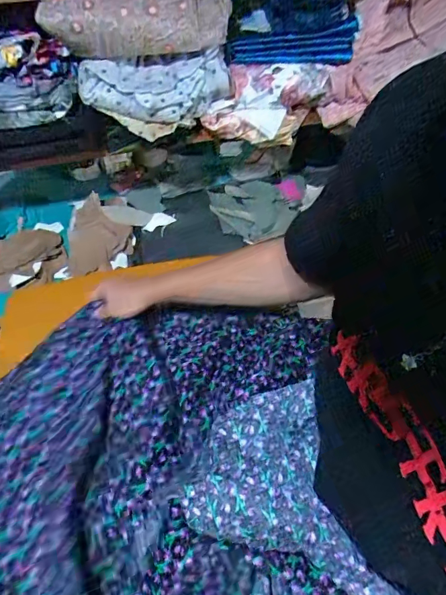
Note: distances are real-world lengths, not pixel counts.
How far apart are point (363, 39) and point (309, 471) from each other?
0.596m

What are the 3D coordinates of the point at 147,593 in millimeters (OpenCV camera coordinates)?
(-79, 310, 457)

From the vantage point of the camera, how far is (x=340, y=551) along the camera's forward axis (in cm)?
44.0

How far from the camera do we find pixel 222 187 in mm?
972

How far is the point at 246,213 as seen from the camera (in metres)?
0.915

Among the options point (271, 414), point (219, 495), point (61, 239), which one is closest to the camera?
point (219, 495)

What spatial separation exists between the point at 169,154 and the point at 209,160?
3.72 inches

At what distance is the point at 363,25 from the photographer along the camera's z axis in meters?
0.629

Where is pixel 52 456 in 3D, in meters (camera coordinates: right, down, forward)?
(-0.217, 0.203, 0.554)

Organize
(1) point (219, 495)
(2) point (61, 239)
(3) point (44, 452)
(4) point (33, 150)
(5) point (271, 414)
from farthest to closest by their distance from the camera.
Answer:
(2) point (61, 239), (4) point (33, 150), (3) point (44, 452), (5) point (271, 414), (1) point (219, 495)

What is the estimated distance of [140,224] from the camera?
3.014 feet

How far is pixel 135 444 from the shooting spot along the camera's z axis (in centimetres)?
55.7

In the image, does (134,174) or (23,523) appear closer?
(23,523)

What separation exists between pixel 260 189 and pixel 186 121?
0.326 metres

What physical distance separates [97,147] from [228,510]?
56.2cm

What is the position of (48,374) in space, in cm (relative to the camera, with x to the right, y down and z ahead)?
(-24.4, 10.8, 61.0)

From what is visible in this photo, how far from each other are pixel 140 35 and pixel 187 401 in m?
0.478

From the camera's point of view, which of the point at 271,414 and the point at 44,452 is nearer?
the point at 271,414

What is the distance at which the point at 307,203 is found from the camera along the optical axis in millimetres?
941

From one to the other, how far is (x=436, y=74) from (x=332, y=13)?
0.376 m

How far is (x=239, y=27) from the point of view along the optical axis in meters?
0.615

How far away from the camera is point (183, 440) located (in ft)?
1.859

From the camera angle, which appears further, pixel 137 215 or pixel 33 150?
pixel 137 215
